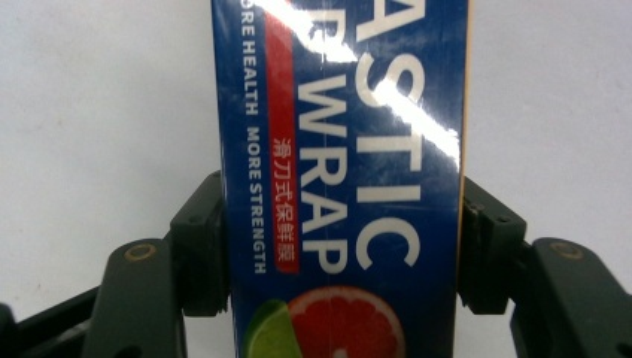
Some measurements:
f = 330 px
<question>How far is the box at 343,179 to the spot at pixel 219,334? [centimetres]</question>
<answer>10.3</answer>
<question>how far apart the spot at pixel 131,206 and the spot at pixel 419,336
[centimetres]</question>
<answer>10.7</answer>
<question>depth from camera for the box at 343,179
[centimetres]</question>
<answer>5.9</answer>
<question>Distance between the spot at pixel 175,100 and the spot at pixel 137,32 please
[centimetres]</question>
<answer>2.6</answer>
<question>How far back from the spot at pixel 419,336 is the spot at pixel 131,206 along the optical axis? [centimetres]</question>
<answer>5.5</answer>
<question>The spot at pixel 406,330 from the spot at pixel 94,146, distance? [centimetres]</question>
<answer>11.8</answer>
